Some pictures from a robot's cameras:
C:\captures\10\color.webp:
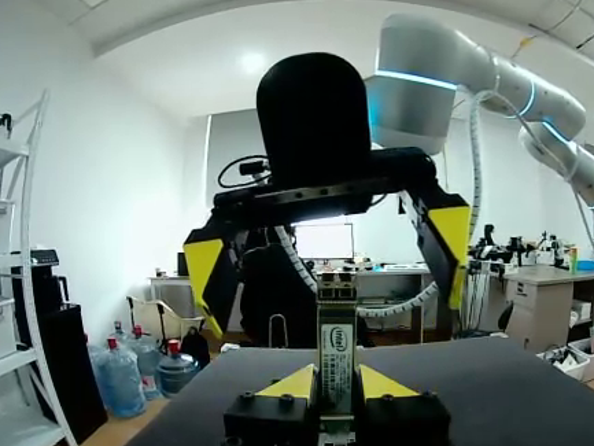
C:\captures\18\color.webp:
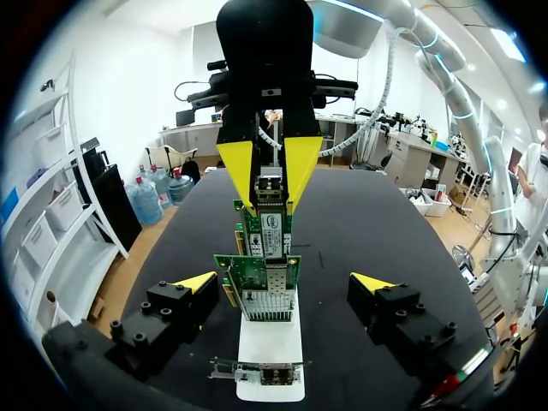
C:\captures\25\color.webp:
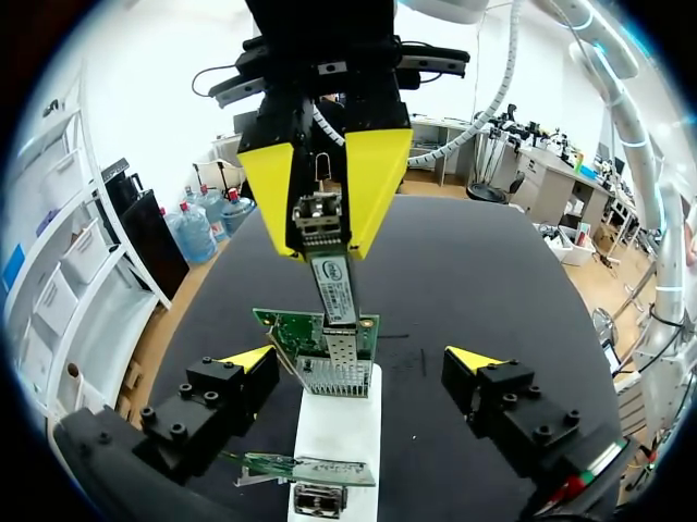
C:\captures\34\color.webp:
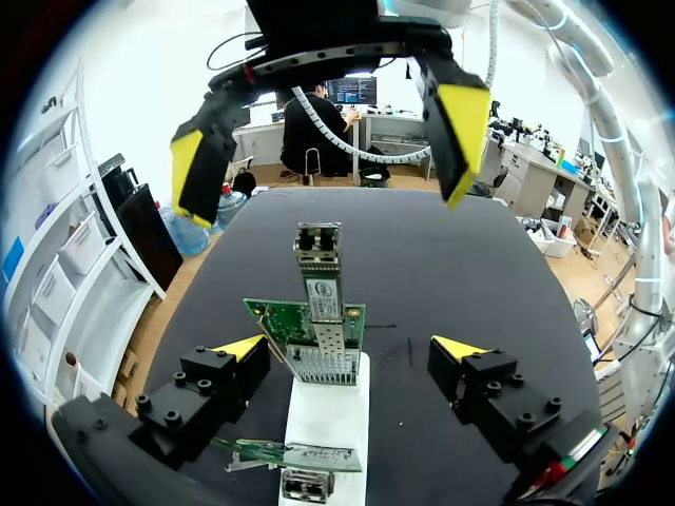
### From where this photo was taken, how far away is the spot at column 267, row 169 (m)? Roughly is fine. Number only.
2.8

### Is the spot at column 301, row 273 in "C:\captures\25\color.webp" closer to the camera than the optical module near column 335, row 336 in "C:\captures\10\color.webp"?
no

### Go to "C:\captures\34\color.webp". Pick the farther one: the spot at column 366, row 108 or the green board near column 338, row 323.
spot at column 366, row 108

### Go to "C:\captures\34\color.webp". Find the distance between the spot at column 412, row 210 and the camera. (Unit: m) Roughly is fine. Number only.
0.5

